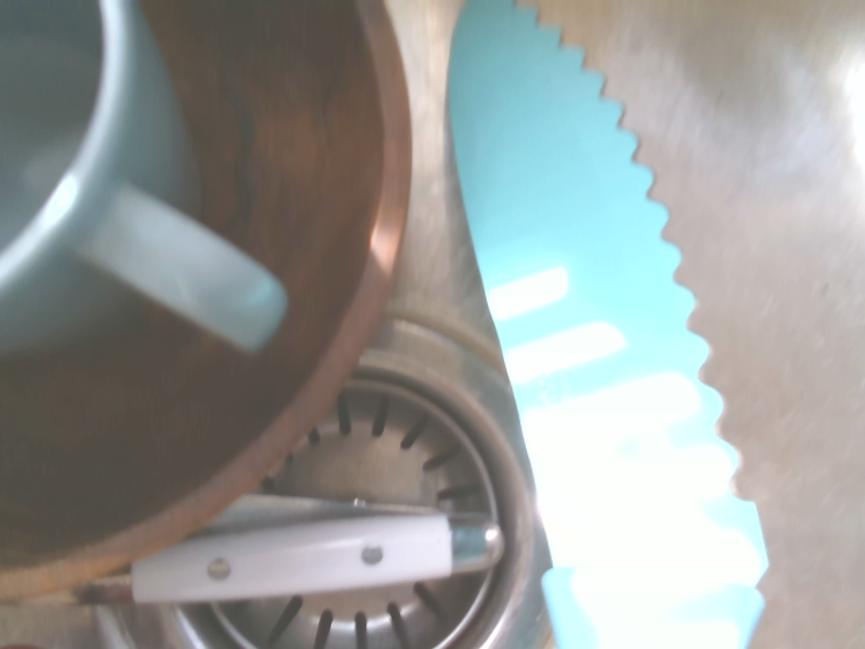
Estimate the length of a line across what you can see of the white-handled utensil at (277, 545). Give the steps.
True size ≈ 2.5 cm
Edges: (274, 498), (281, 595)
Size in the image = √((281 - 274)² + (595 - 498)²) = 97 px
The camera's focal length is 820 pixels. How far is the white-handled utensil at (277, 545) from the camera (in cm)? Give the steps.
Depth = focal length × true size / size in the image = 820 × 2.5 / 97 = 21.1 cm
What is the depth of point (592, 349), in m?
0.210
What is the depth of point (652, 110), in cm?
21.7
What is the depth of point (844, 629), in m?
0.205
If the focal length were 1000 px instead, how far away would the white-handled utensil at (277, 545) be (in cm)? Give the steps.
Depth = focal length × true size / size in the image = 1000 × 2.5 / 97 = 25.8 cm
